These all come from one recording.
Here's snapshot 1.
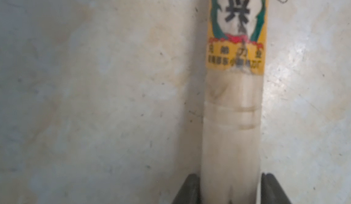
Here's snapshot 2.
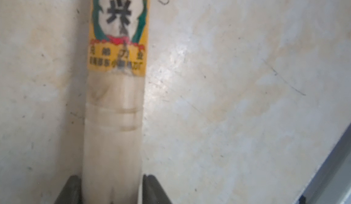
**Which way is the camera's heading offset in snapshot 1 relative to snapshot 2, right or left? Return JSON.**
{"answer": "left"}

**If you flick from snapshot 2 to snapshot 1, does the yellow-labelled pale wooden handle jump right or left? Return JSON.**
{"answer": "right"}

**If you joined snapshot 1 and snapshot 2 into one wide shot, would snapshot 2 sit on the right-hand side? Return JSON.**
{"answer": "yes"}

